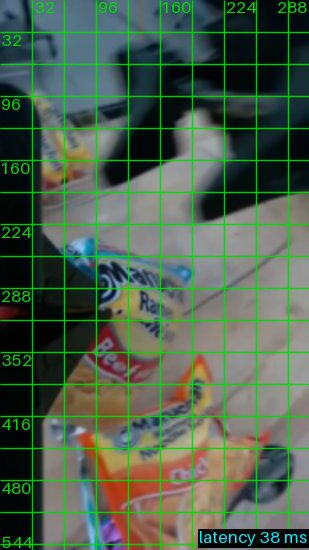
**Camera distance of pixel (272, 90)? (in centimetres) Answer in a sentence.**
I'd say 13.3 cm.

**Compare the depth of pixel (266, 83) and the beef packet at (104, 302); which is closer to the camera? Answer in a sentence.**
The beef packet at (104, 302) is nearer the lens.

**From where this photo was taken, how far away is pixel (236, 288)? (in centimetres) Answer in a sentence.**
It's about 36.3 cm away.

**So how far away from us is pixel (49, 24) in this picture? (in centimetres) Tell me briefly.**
Somewhere near 282.2 cm.

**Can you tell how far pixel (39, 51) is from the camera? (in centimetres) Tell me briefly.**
Estimated at 250.9 cm.

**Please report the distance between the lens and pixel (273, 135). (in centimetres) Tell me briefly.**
Estimated at 11.0 cm.

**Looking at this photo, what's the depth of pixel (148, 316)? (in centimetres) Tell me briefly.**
Close to 11.4 cm.

